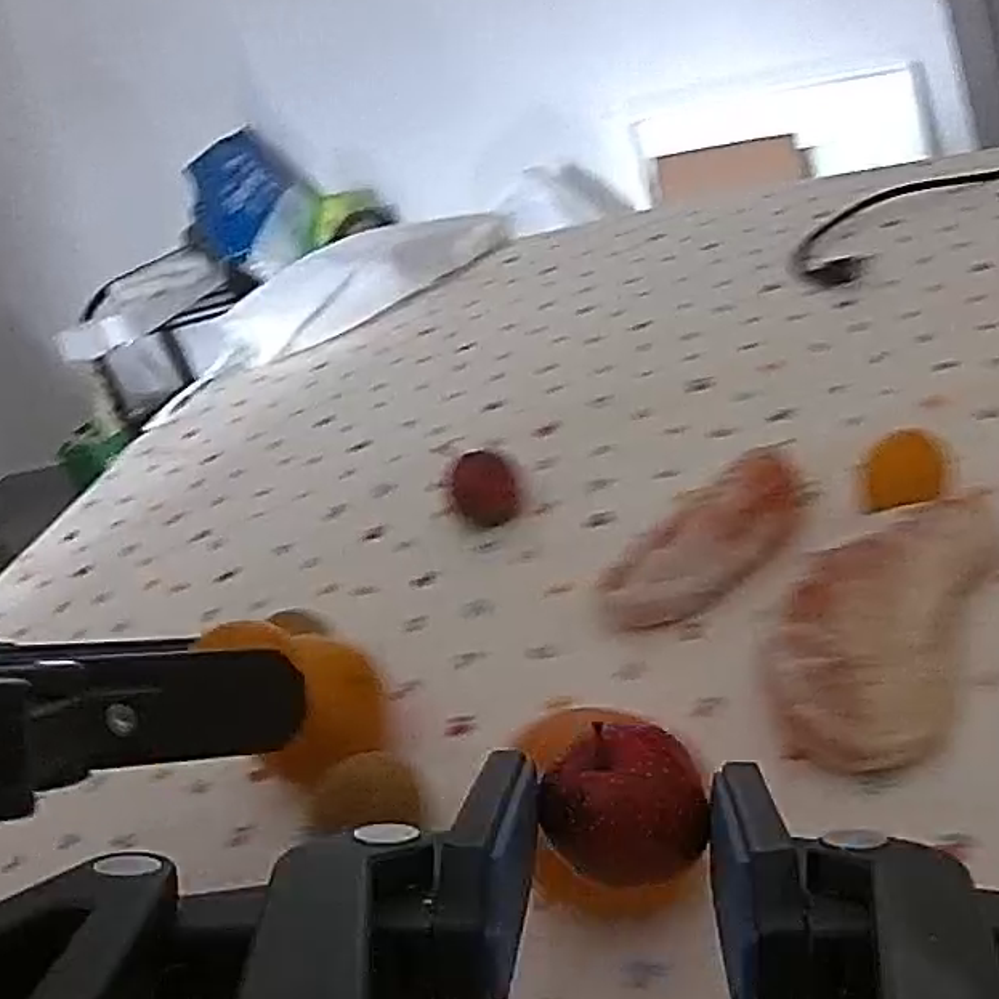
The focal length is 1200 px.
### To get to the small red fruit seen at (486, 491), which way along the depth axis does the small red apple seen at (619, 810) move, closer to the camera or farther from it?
farther

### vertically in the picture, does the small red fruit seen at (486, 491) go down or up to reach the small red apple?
down

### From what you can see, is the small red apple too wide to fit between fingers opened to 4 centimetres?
no

